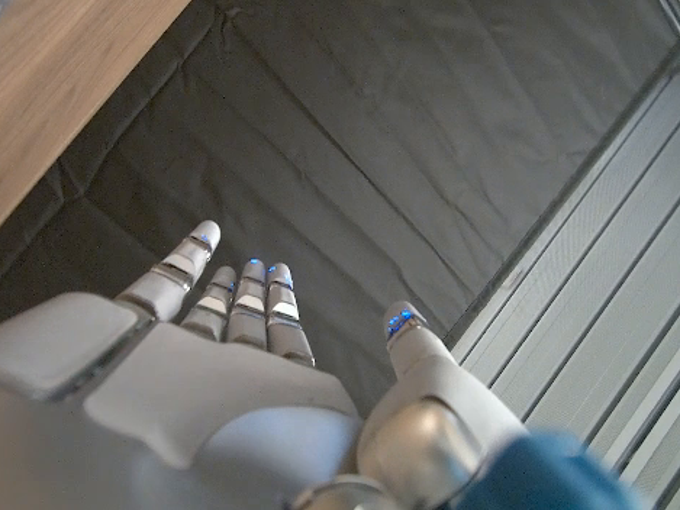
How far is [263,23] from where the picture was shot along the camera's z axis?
23.83 inches

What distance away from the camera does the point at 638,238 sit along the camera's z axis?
152.6 centimetres

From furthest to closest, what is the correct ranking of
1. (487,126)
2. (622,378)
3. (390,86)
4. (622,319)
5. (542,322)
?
(542,322), (622,319), (622,378), (487,126), (390,86)

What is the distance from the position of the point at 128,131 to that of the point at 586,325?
166.3 centimetres

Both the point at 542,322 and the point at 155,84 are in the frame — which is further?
the point at 542,322

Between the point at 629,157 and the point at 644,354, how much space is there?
0.95 meters

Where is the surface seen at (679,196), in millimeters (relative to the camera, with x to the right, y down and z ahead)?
(1379, -219, 1543)

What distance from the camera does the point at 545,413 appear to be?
128.0cm

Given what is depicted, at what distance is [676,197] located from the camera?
1.55 m

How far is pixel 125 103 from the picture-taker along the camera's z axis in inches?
21.04

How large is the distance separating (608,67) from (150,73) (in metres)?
1.01

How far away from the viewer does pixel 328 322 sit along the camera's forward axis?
0.68 m

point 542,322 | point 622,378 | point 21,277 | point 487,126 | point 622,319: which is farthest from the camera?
point 542,322

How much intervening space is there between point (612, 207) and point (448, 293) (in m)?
1.43

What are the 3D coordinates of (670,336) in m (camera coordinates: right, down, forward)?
(1.070, 0.252, 1.210)

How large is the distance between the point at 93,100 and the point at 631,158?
7.043 feet

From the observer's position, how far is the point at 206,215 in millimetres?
588

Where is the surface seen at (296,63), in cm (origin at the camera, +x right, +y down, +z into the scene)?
(-8.8, -34.0, 62.9)

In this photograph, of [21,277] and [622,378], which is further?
[622,378]

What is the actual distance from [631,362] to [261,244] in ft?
4.35

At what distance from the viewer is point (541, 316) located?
61.87 inches

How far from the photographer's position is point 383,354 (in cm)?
72.5

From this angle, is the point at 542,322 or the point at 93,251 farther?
the point at 542,322
